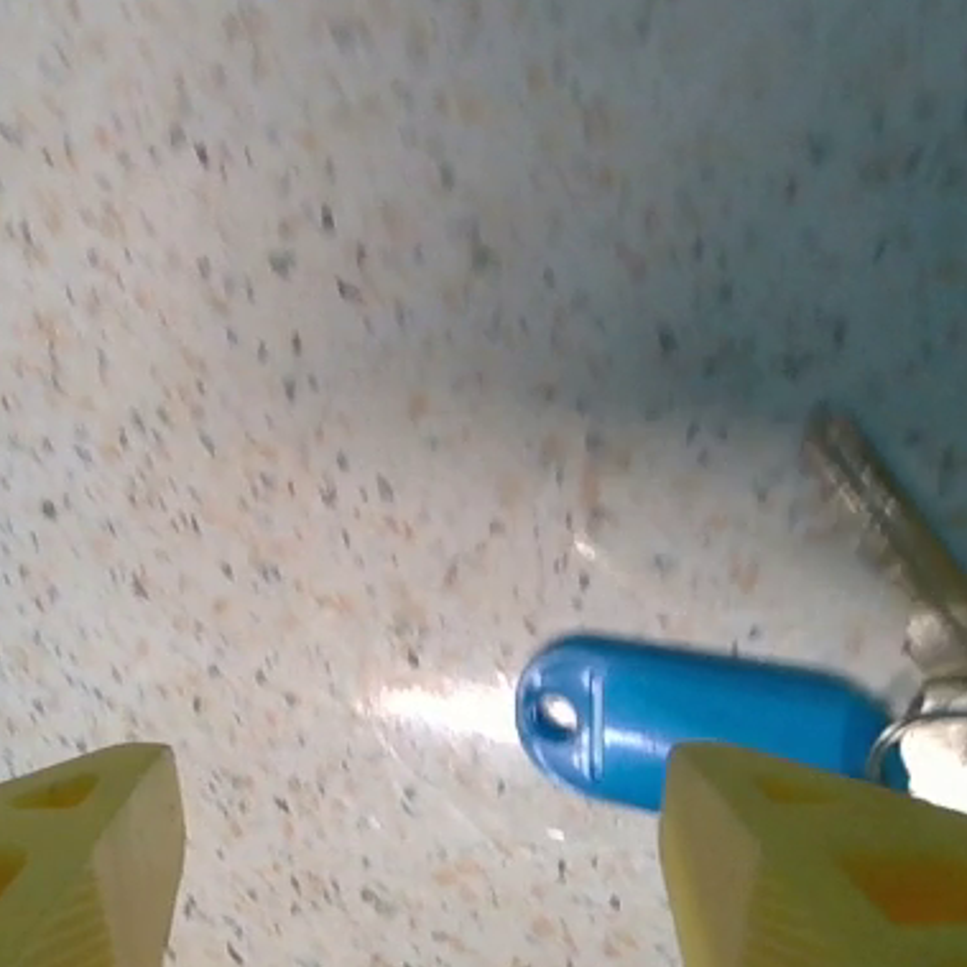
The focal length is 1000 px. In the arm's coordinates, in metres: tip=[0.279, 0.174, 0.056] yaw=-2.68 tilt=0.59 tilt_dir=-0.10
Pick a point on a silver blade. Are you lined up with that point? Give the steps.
Silver blade: pixel (899, 526)
Where the gripper would land: (586, 633)
Offset right in the image ≈ 0.037 m
Offset up in the image ≈ 0.018 m
Image right, in the arm's axes = (cos(yaw), sin(yaw)) = (cos(-2.68), sin(-2.68)) = (-0.895, -0.445)
Image up, in the arm's axes = (-sin(yaw), cos(yaw)) = (0.445, -0.895)
Move = offset right · image right + offset up · image up = 0.037 · (-0.895, -0.445) + 0.018 · (0.445, -0.895) = (-0.025, -0.033) m
Goal = tip + move = (0.279, 0.174) + (-0.025, -0.033) = (0.254, 0.141) m
Distance to move = √((-0.025)² + (-0.033)²) = 0.041 m
Lined up (within 0.02 m)? 0.041 ≥ 0.02, so no
